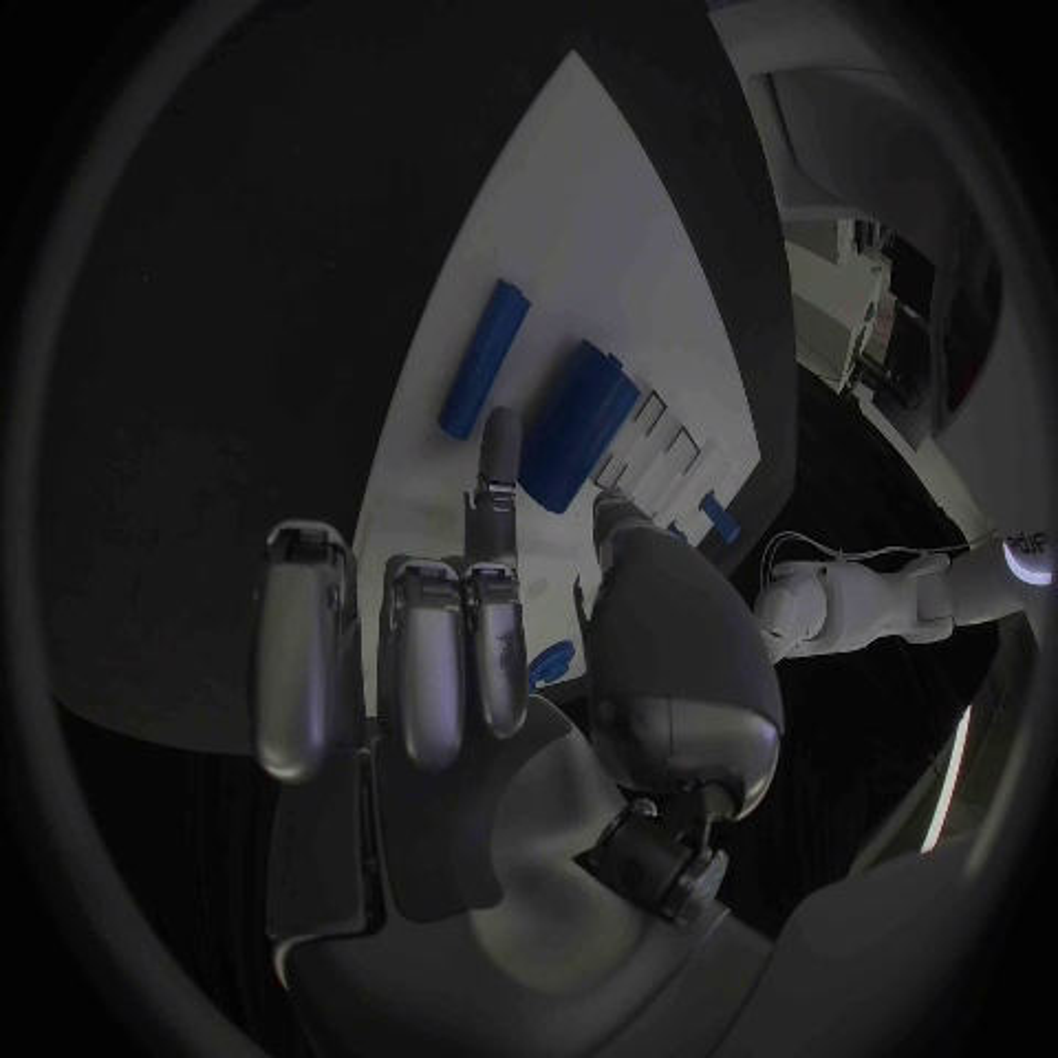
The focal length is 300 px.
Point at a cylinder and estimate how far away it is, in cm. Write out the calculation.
Location: (580, 417)
Edges: (539, 406), (605, 450)
Span in the image = √((605 − 539)² + (450 − 406)²) = 79 px
True span ≈ 3.3 cm
Distance = focal length × true span ÷ span in the image = 300 × 3.3 ÷ 79 = 12.5 cm
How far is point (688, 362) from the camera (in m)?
0.163
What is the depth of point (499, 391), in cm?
12.5
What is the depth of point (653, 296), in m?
0.127
